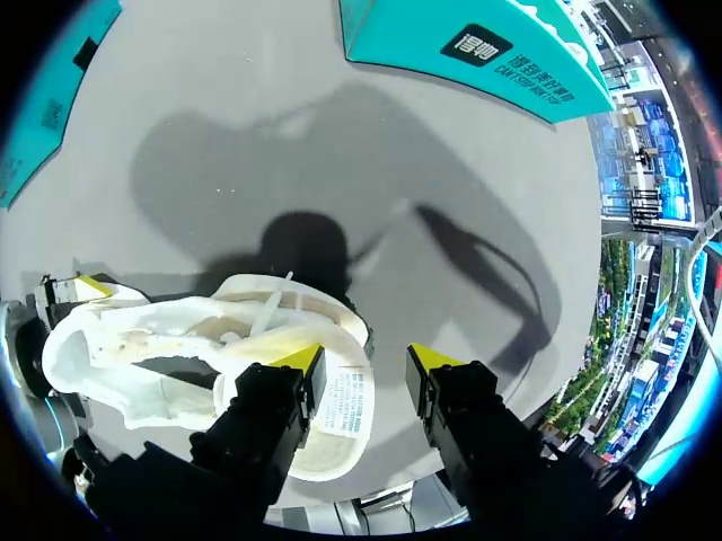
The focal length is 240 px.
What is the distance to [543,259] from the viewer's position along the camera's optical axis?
289mm

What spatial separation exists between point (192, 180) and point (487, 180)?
0.980 feet

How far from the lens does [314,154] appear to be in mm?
183

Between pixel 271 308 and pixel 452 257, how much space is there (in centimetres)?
17.9

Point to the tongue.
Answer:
[339,410]

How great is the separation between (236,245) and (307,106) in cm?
13.4

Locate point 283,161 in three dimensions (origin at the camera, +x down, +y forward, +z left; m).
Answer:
(-0.081, 0.177, 0.068)

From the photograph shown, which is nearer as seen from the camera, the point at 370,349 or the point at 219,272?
the point at 219,272

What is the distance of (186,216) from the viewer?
15.8cm

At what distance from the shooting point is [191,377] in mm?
170

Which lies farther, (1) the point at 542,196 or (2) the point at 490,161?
(1) the point at 542,196

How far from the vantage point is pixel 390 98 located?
0.19 metres

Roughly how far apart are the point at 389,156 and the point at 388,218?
5.7 cm

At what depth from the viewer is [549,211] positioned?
0.935ft

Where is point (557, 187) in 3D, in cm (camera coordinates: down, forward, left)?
(-12.0, 28.9, -31.8)

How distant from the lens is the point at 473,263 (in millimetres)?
244

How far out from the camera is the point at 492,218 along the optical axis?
246 millimetres

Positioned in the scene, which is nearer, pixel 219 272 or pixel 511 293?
pixel 219 272
